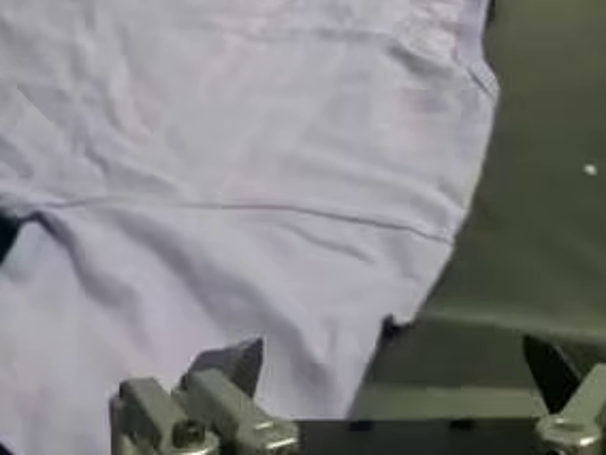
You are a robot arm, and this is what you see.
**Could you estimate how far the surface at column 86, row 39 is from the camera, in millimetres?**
That's 457 millimetres.

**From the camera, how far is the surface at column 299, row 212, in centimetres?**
The surface at column 299, row 212 sits about 33.9 centimetres away.

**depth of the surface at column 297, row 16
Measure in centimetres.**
Roughly 46.4 centimetres from the viewpoint.

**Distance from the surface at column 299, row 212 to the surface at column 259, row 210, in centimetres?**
About 2.0 centimetres.

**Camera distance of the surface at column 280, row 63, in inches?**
It's 16.8 inches away.

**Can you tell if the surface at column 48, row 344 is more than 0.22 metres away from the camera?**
Yes

